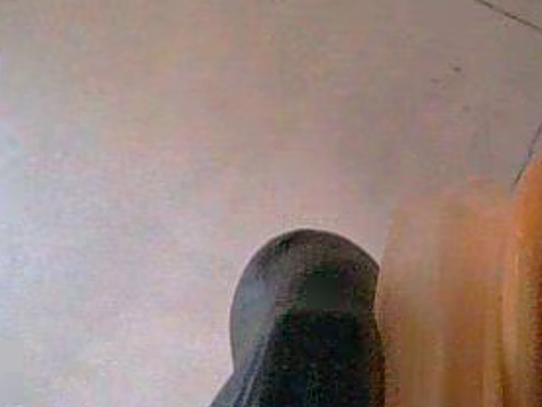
depth of the spot at pixel (110, 238): 71.1 centimeters
distance camera to the spot at pixel (181, 205): 69.2 centimeters
sensor-to-spot at pixel (34, 286) distance: 73.3 centimeters
sensor-to-spot at pixel (293, 174) distance: 66.1 centimeters
